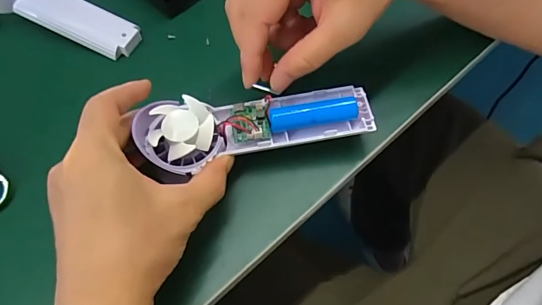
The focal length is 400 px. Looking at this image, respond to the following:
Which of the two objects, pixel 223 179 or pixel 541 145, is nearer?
pixel 223 179

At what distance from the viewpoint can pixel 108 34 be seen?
14.35 inches

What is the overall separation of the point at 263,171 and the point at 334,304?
7.02 inches

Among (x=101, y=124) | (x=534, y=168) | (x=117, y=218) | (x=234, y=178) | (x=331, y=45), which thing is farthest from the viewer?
(x=534, y=168)

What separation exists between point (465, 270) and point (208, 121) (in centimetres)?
31.6

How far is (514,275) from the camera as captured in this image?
41.2 cm

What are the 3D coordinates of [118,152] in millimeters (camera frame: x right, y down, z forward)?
(-90, 0, 234)

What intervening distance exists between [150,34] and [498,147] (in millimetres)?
428

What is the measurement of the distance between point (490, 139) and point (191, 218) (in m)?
0.421

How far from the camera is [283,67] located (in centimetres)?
28.3

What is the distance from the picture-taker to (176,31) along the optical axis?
15.01 inches

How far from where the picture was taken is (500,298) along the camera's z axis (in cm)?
38.6

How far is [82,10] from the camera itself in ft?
1.224

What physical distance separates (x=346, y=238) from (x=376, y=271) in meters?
0.048

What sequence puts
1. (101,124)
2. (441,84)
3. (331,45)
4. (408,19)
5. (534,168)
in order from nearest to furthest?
(101,124)
(331,45)
(441,84)
(408,19)
(534,168)

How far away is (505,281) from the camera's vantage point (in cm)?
41.1

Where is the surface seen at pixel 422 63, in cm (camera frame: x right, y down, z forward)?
(14.0, -8.2, 36.5)

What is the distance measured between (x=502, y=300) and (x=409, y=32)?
275mm

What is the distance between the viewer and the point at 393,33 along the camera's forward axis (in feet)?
1.255

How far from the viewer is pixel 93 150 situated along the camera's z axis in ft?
0.732

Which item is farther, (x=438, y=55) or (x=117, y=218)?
(x=438, y=55)

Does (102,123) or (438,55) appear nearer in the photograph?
(102,123)

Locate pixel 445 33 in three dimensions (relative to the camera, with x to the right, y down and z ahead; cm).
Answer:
(16.5, -11.3, 37.5)
